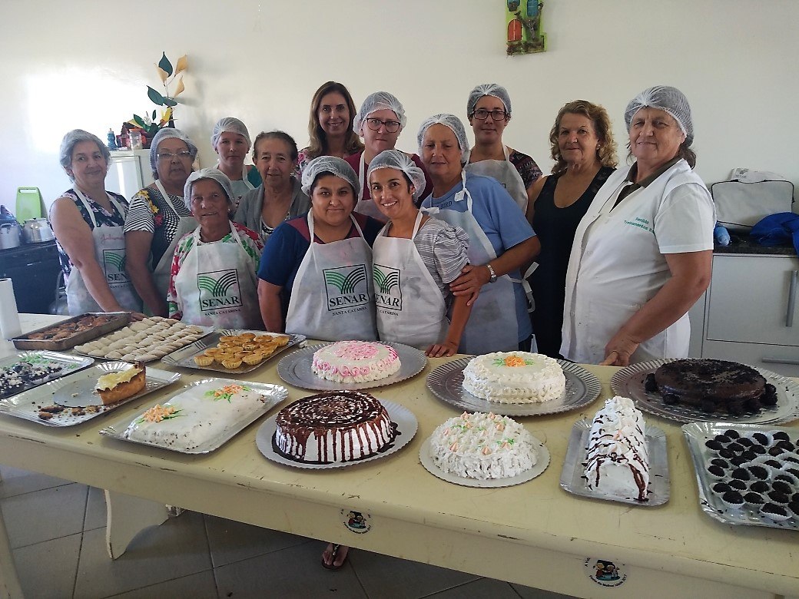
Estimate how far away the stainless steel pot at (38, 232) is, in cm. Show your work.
Edge pixels: (22, 230), (52, 230)
Actual span ≈ 33.6 cm
Apparent span = 52 − 22 = 30 px
Focal length ≈ 540 px
Distance = focal length × actual span / apparent span = 540 × 33.6 / 30 = 604.8 cm
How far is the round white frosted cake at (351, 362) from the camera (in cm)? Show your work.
Edge pixels: (312, 362), (401, 362)
Actual span ≈ 30.5 cm
Apparent span = 401 − 312 = 89 px
Distance = focal length × actual span / apparent span = 540 × 30.5 / 89 = 185.1 cm
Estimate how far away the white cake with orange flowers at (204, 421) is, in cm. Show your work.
Edge pixels: (124, 437), (265, 396)
Actual span ≈ 40.4 cm
Apparent span = √((265 − 124)² + (437 − 396)²) = 147 px
Distance = focal length × actual span / apparent span = 540 × 40.4 / 147 = 148.4 cm
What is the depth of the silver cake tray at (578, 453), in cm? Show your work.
Edge pixels: (562, 465), (669, 465)
Actual span ≈ 24.2 cm
Apparent span = 669 − 562 = 107 px
Distance = focal length × actual span / apparent span = 540 × 24.2 / 107 = 122.1 cm
